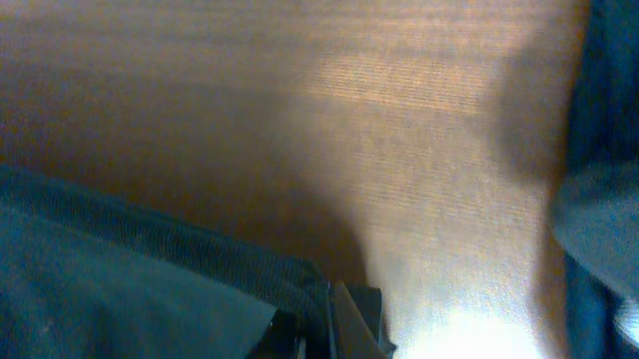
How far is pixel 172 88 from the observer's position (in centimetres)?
27.5

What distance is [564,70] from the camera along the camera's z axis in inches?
8.20

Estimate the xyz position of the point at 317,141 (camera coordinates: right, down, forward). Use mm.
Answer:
(0, -28, 244)

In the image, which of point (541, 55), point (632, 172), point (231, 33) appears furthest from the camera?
point (231, 33)

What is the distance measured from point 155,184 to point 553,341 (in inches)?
12.23

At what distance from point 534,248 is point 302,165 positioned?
6.54 inches

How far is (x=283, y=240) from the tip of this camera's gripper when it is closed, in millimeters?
154

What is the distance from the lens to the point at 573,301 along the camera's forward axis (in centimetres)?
18.7

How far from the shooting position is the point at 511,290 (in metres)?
0.209

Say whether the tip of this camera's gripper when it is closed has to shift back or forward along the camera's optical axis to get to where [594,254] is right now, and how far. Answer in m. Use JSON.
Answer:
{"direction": "forward", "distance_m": 0.051}

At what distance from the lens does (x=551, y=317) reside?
20.3 cm

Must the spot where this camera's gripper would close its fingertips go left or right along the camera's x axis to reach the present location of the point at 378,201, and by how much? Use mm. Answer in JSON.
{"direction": "right", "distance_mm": 45}

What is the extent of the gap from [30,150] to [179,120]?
16.4cm

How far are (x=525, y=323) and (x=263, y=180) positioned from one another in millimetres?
203

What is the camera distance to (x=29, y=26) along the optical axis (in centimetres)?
31.5

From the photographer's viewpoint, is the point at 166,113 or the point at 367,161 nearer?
the point at 367,161

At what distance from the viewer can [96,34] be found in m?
0.296

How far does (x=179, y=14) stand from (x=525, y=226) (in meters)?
0.315

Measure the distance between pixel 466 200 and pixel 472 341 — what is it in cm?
9.3

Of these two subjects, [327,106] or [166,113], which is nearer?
[327,106]

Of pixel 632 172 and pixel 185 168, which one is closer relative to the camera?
pixel 632 172

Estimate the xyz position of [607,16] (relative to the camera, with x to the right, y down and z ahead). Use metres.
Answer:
(0.170, -0.095, 0.188)

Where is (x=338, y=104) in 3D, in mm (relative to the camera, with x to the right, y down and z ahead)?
(17, -55, 242)

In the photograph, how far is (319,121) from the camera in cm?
24.4

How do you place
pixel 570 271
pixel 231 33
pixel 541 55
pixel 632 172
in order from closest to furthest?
pixel 632 172 < pixel 570 271 < pixel 541 55 < pixel 231 33

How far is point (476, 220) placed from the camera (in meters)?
0.216

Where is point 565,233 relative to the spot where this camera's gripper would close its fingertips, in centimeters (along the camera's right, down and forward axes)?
(12.2, -0.8, 6.3)
